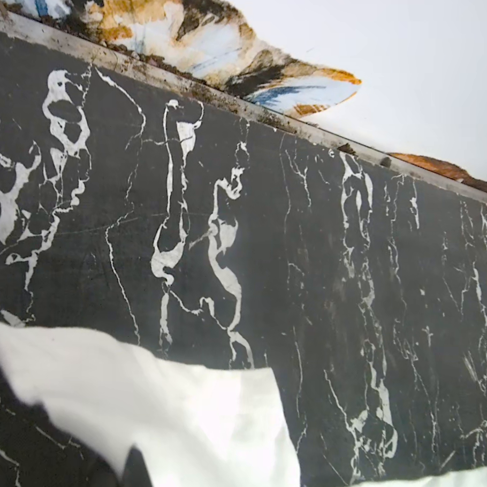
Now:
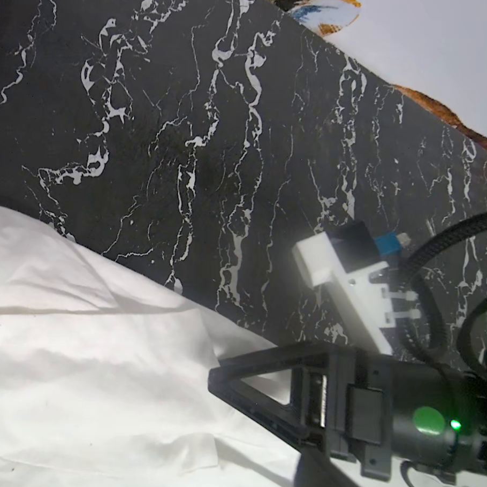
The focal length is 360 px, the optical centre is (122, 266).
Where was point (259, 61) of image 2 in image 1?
[229, 236]
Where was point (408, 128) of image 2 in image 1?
[427, 230]
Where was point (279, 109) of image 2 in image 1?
[272, 306]
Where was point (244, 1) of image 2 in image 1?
[186, 129]
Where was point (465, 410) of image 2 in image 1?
moved
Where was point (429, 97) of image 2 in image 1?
[434, 159]
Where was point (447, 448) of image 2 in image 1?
moved
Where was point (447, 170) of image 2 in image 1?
[473, 266]
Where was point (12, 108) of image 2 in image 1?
out of view
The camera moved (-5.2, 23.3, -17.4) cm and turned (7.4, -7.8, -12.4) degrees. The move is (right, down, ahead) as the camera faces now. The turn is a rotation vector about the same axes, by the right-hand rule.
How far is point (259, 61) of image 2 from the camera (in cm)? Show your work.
Match in image 1: (229, 236)
Lens distortion: small, but non-square pixels can throw off triangulation
Estimated depth ≈ 38.5 cm
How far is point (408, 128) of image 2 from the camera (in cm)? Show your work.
Match in image 1: (427, 230)
Lens distortion: small, but non-square pixels can throw off triangulation
Estimated depth ≈ 45.0 cm
